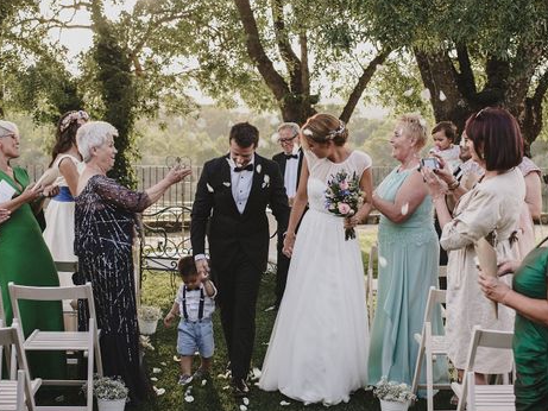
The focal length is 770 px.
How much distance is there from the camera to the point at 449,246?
4523 millimetres

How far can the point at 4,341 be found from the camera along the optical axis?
413 cm

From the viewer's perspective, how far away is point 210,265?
21.1ft

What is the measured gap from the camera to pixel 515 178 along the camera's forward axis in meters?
4.41

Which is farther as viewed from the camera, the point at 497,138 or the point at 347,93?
the point at 347,93

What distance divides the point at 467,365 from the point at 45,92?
1182 cm

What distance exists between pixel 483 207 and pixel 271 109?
609 inches

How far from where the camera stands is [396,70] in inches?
711

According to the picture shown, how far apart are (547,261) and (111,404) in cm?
366

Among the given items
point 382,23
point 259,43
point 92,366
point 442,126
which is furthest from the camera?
point 259,43

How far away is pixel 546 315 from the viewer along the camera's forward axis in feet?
10.1

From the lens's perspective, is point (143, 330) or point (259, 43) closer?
point (143, 330)

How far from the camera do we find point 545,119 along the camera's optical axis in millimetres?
18394

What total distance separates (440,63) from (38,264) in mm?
7899

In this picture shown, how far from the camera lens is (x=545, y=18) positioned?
1087 centimetres

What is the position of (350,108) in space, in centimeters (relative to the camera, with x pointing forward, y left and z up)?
(1720, -171, 218)

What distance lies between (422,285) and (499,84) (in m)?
6.98

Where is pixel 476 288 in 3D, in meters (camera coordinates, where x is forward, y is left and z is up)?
(4.81, -1.26, -0.52)

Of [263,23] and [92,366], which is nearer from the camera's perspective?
[92,366]

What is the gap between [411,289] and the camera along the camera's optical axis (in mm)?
6339

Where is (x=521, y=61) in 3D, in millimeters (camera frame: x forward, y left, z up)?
(11380, -3670, 2145)

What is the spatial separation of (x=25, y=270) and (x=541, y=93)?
11.5 m

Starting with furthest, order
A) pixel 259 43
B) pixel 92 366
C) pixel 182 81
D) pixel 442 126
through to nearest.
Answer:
pixel 182 81
pixel 259 43
pixel 442 126
pixel 92 366
